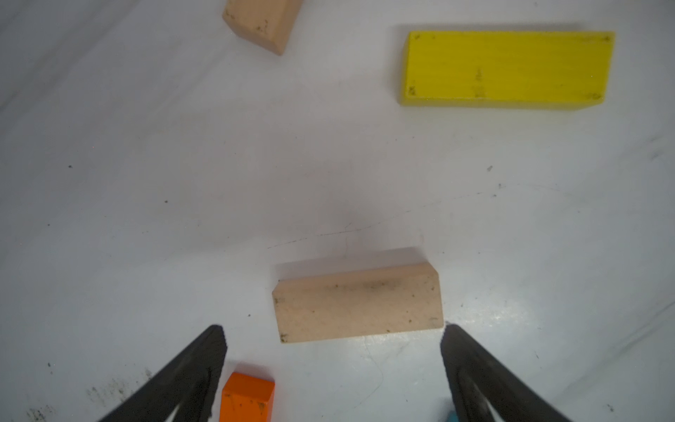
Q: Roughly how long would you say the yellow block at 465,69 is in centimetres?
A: 9.0
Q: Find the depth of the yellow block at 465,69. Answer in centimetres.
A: 10.8
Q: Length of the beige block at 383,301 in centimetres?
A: 8.7
